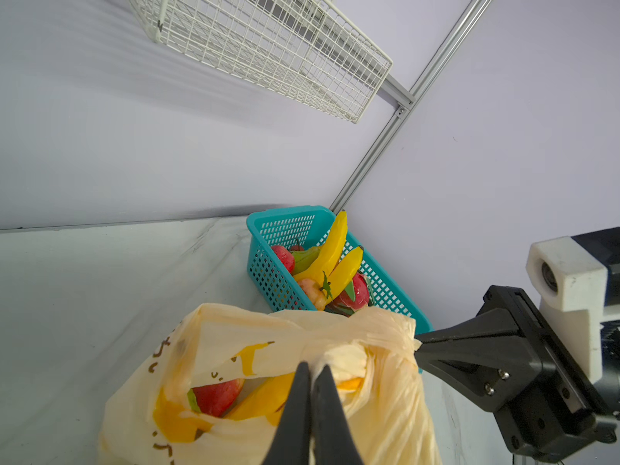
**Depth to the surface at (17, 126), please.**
29.3 cm

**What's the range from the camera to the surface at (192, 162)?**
46.2 cm

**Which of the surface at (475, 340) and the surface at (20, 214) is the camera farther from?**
The surface at (20, 214)

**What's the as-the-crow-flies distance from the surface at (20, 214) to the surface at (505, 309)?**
56.1 cm

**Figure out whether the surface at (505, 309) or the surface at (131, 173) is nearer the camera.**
The surface at (505, 309)

